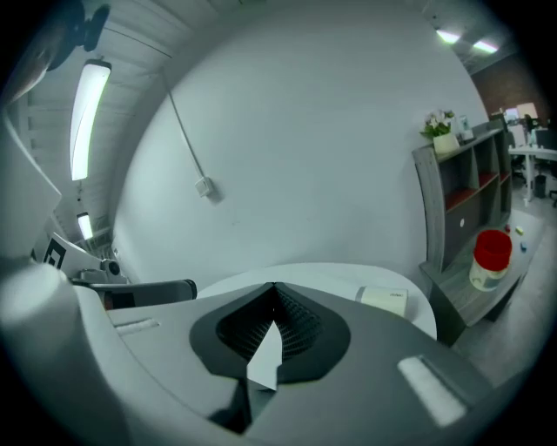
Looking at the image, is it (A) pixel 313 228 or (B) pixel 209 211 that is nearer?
(A) pixel 313 228

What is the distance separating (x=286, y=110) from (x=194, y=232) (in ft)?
2.884

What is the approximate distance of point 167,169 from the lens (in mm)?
711

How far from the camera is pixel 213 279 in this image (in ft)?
2.921

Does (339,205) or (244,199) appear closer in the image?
(339,205)

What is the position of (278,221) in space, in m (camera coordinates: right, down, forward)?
(0.001, 0.000, 0.635)

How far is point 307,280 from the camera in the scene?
49.2 cm

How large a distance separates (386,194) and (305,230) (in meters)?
0.400

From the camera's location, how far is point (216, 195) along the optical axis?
0.676 meters

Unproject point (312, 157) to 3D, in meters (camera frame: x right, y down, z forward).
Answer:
(0.139, -0.268, 0.509)

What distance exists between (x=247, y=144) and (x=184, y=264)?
1.039m

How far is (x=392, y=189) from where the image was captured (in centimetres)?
45.2

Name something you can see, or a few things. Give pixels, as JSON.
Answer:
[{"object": "hair dryer", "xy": [385, 300]}]

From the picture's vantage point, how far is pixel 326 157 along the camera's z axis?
49.3cm

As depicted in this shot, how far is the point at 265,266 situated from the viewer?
0.730 m

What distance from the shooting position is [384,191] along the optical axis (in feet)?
1.523

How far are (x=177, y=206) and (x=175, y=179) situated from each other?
0.177m

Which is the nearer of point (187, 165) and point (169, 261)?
point (187, 165)
